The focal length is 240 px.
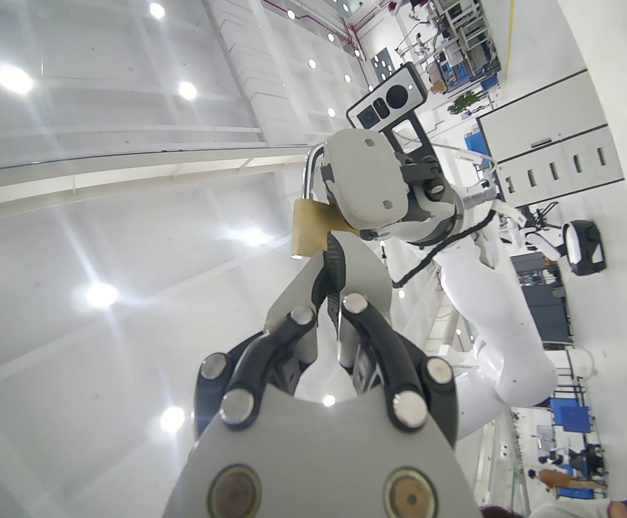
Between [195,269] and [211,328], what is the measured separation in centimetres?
69.8

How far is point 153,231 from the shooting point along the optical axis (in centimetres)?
236.6

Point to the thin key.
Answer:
[337, 314]

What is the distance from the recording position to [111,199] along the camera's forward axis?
6.987ft

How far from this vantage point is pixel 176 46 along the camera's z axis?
3.04m

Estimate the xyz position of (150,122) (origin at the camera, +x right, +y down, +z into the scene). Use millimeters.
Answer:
(-1995, -1361, 2561)

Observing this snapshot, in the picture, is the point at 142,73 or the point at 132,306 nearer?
the point at 132,306

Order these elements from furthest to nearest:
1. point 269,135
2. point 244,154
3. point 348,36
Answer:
1. point 348,36
2. point 269,135
3. point 244,154

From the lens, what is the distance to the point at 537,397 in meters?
0.34

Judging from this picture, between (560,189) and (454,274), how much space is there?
1.99 metres

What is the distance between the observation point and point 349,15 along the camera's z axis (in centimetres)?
594.6

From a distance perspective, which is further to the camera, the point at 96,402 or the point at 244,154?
the point at 244,154

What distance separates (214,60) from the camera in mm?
3481

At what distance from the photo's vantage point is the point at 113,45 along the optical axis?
2.40m

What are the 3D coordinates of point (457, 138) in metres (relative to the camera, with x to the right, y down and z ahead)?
(2.893, -2.199, 5.012)

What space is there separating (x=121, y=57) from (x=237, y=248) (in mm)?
2607

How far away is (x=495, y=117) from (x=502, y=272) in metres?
1.96

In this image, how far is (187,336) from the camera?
92.04 inches
